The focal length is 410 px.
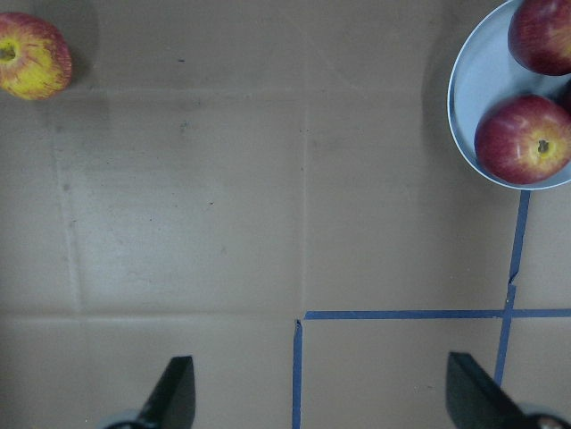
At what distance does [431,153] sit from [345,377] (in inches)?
10.51

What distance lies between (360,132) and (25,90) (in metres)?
0.298

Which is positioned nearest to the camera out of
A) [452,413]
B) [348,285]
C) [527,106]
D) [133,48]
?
[452,413]

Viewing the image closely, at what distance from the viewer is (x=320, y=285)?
44.7 cm

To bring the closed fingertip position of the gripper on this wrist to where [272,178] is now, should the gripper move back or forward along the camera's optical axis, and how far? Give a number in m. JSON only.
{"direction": "forward", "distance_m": 0.257}

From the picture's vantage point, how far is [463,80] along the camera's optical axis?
15.44 inches

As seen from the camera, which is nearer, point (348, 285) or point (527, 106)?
point (527, 106)

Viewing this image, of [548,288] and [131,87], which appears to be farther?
[548,288]

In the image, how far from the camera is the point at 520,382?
483 millimetres

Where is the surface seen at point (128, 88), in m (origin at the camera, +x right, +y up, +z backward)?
(-0.151, 0.121, -0.395)

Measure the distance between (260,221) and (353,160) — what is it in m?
0.113

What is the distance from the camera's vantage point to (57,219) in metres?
0.424

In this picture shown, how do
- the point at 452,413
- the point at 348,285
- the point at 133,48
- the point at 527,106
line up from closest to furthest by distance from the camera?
the point at 452,413 → the point at 527,106 → the point at 133,48 → the point at 348,285

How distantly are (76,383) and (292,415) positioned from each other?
25.1 centimetres

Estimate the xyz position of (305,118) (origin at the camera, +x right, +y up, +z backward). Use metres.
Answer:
(0.018, 0.095, -0.404)

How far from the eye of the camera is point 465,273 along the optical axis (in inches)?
17.57

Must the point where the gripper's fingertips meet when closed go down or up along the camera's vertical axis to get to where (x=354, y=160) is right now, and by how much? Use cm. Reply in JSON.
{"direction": "up", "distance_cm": 11.3}

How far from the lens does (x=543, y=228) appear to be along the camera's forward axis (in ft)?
1.430

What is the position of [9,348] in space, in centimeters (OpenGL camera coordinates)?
(-30.9, -14.7, -45.8)

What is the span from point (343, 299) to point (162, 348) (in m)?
0.208

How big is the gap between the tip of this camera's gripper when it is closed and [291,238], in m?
0.275

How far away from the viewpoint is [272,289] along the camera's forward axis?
0.447m

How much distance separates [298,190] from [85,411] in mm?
358

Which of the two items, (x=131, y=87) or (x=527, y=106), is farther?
(x=131, y=87)

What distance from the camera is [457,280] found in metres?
0.448

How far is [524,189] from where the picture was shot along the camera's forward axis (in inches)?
15.83

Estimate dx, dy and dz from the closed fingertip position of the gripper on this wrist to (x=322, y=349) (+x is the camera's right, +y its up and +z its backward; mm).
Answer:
(28, -93, -306)
